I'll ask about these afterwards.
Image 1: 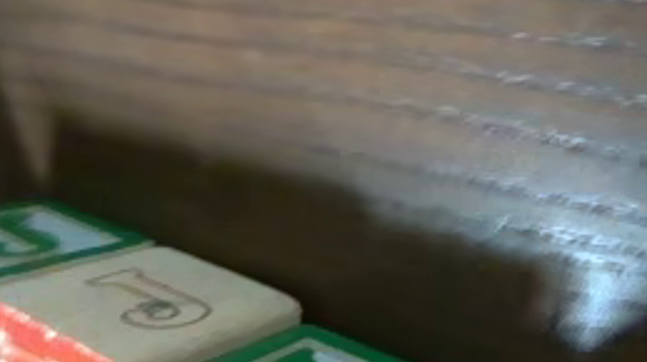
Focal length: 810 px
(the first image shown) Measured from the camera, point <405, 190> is 10 centimetres away.
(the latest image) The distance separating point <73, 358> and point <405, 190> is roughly 4 centimetres.
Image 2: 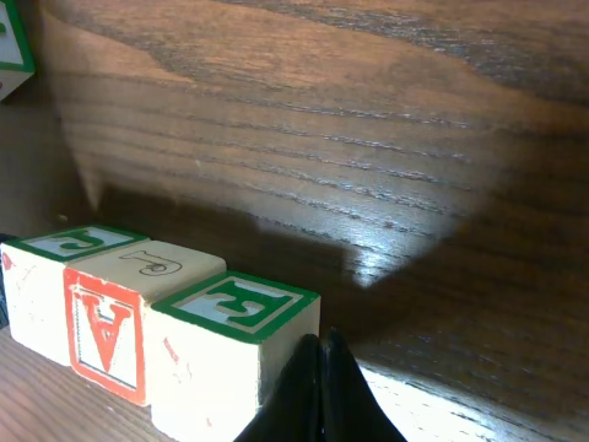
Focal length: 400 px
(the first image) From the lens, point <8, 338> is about 11 centimetres away.
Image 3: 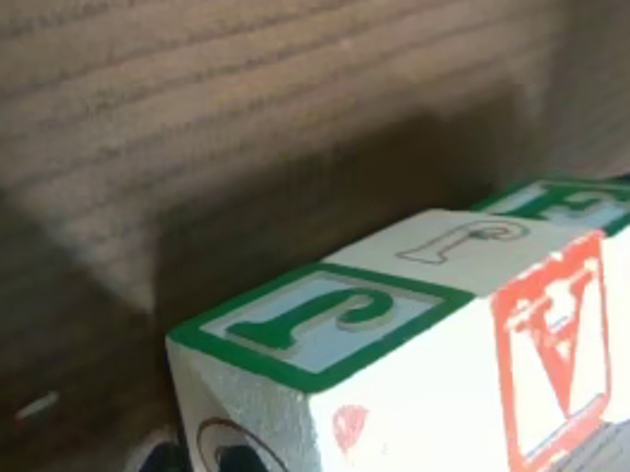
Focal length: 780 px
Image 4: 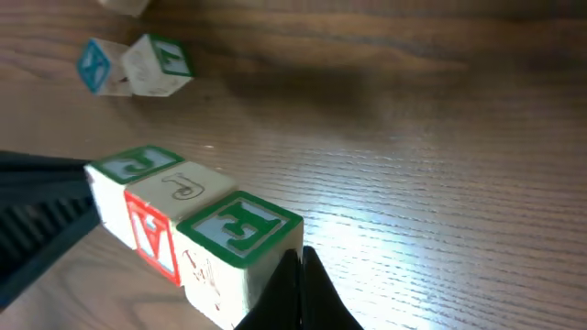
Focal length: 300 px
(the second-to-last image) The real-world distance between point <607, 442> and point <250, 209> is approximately 14 centimetres.
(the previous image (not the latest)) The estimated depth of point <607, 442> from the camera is 21 centimetres.
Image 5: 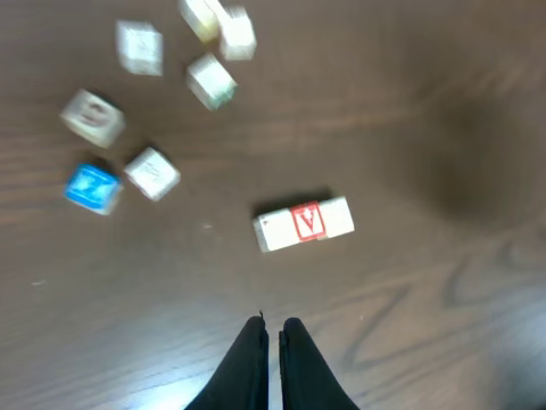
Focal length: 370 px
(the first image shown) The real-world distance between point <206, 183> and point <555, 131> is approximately 6 centimetres.
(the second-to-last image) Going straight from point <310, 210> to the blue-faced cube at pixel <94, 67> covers 19 centimetres.
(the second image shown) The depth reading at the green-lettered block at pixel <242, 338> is 8 centimetres.
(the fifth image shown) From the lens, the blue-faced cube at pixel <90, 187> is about 30 centimetres away.
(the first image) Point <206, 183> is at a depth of 12 centimetres.
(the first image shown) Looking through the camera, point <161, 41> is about 13 centimetres away.
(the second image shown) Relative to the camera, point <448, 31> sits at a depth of 8 centimetres.
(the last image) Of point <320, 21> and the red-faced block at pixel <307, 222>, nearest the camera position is the red-faced block at pixel <307, 222>.
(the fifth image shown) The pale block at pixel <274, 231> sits 34 centimetres from the camera.
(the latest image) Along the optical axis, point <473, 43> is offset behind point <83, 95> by 15 centimetres.
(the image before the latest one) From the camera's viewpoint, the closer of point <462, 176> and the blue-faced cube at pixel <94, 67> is point <462, 176>.
